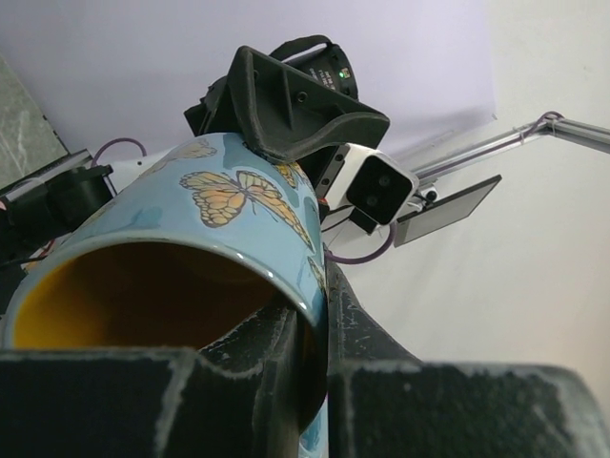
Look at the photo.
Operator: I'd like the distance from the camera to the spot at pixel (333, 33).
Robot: 81.9 cm.
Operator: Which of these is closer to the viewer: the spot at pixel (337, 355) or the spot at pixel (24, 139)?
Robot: The spot at pixel (337, 355).
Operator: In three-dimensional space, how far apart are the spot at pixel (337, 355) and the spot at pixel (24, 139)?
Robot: 77.3 cm.
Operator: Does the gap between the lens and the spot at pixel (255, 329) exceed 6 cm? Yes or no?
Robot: Yes.
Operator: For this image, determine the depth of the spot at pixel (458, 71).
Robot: 90.8 cm.
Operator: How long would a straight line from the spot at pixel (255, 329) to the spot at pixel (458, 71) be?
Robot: 97.1 cm.
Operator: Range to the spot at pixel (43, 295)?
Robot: 11.3 cm.
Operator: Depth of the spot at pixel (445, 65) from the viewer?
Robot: 89.5 cm.
